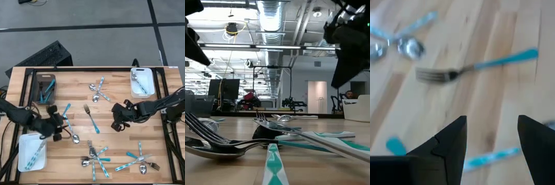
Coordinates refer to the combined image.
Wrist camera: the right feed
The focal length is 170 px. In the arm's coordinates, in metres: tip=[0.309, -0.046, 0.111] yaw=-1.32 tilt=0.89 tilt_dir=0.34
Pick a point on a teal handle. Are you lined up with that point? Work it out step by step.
Teal handle: pixel (492, 157)
Spot straight below the gripper: (496, 156)
Gap right in the image ≈ -0.005 m
Gap up in the image ≈ -0.002 m
Image right, in the arm's axes = (cos(yaw), sin(yaw)) = (cos(-1.32), sin(-1.32)) = (0.248, -0.969)
Image up, in the arm's axes = (-sin(yaw), cos(yaw)) = (0.969, 0.248)
Move = gap right * image right + gap up * image up = -0.005 * (0.248, -0.969) + (-0.002) * (0.969, 0.248) = (-0.003, 0.004) m
New position = tip + move = (0.309, -0.046) + (-0.003, 0.004) = (0.306, -0.042) m
Length of the move = sqrt((-0.003)^2 + 0.004^2) = 0.005 m
Lined up (within 0.02 m)? 0.005 < 0.02, so yes
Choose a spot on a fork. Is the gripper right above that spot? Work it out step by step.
Fork: pixel (465, 70)
Spot straight below the gripper: (496, 156)
Gap right in the image ≈ -0.044 m
Gap up in the image ≈ 0.139 m
Image right, in the arm's axes = (cos(yaw), sin(yaw)) = (cos(-1.32), sin(-1.32)) = (0.248, -0.969)
Image up, in the arm's axes = (-sin(yaw), cos(yaw)) = (0.969, 0.248)
Move = gap right * image right + gap up * image up = -0.044 * (0.248, -0.969) + 0.139 * (0.969, 0.248) = (0.124, 0.077) m
New position = tip + move = (0.309, -0.046) + (0.124, 0.077) = (0.433, 0.031) m
Length of the move = sqrt(0.124^2 + 0.077^2) = 0.146 m
Lined up (within 0.02 m)? 0.146 >= 0.02, so no
